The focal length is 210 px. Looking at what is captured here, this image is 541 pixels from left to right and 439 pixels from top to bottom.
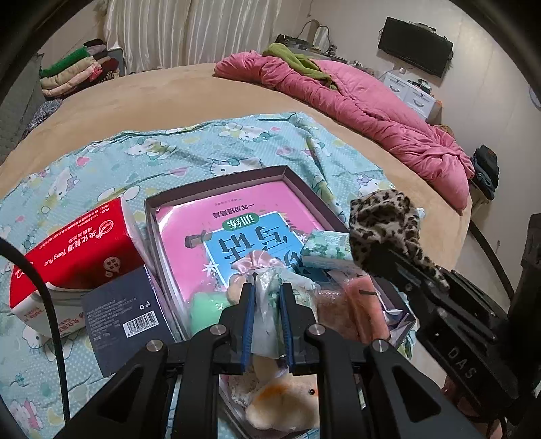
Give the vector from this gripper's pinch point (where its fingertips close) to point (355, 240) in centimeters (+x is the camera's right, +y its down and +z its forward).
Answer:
(6.0, -3.1, 0.5)

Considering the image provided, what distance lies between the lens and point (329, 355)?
0.205ft

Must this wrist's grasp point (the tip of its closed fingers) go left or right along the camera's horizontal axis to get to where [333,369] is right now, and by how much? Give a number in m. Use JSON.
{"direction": "right", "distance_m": 0.022}

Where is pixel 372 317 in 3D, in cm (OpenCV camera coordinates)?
(9.9, 7.8, 16.9)

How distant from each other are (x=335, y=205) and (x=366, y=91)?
0.77 meters

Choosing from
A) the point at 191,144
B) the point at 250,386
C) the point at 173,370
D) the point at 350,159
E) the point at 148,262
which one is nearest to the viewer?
the point at 173,370

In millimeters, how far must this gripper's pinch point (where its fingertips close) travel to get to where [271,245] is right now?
129

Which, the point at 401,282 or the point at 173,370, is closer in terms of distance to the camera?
the point at 173,370

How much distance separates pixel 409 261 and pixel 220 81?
103.0 centimetres

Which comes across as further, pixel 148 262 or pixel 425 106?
pixel 425 106

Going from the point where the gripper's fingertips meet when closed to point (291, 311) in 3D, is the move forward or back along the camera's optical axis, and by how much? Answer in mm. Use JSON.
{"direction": "back", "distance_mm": 39}

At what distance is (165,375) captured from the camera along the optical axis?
5.7cm

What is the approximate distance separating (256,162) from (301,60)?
0.87m

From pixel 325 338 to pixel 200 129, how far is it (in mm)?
491

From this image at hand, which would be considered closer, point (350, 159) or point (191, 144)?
point (191, 144)

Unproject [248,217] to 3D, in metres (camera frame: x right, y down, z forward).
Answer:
(-0.027, -0.025, 0.278)

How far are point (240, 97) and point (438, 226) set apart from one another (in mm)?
740

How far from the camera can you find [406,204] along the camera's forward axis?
4.96 inches

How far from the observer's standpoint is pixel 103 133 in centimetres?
36.8

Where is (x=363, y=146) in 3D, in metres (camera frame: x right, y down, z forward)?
(0.288, -0.273, 0.538)

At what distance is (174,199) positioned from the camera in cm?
25.6

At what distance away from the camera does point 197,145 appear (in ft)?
1.25

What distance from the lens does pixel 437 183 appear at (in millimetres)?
481

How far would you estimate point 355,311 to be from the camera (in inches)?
6.92

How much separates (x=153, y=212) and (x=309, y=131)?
41.9 centimetres

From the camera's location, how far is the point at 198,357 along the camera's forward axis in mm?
62

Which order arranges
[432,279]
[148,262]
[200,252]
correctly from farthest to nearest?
[200,252] > [148,262] > [432,279]
